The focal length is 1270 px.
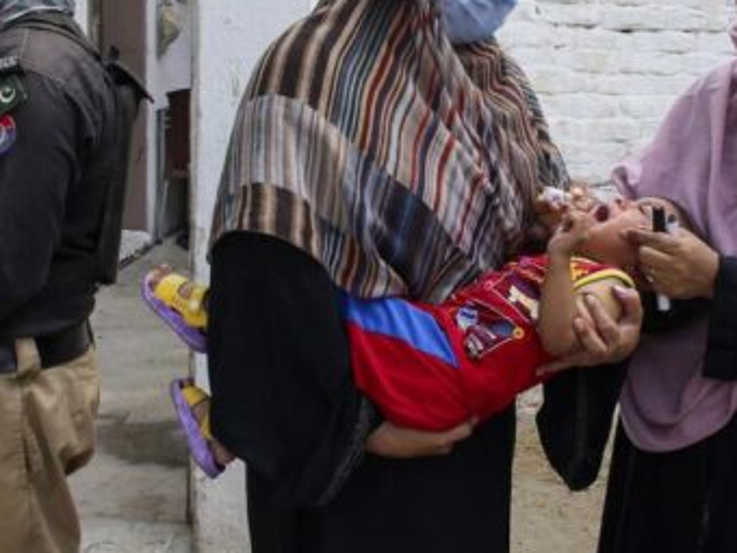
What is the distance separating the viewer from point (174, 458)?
14.6 ft

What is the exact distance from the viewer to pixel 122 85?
243cm

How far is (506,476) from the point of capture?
201 cm

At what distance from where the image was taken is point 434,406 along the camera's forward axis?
1.76 m

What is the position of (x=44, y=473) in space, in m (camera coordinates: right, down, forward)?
(-0.60, 0.36, 2.36)

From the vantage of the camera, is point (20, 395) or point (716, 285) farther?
point (20, 395)

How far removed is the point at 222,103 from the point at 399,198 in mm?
1733

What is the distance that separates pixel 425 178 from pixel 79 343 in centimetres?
95

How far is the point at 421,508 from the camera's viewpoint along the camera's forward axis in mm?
1892

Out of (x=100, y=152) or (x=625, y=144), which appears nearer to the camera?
(x=100, y=152)

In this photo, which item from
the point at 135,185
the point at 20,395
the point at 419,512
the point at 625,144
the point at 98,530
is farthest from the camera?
the point at 135,185

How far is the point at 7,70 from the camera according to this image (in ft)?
7.05

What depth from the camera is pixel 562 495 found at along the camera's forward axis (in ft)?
14.6

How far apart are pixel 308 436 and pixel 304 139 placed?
41cm

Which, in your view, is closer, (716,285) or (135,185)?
(716,285)

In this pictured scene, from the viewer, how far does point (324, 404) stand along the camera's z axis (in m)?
1.77

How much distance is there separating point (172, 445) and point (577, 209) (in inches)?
116

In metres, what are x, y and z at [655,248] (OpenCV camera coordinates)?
(0.44, -0.04, 1.91)

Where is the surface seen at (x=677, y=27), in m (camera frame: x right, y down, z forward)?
(1.26, -1.02, 5.10)

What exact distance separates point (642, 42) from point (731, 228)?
10.5 feet

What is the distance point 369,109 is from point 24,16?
2.79 feet

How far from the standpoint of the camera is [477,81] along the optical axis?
2.05m

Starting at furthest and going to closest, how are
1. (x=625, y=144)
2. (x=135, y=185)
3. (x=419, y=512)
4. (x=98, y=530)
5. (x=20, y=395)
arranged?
(x=135, y=185) → (x=625, y=144) → (x=98, y=530) → (x=20, y=395) → (x=419, y=512)
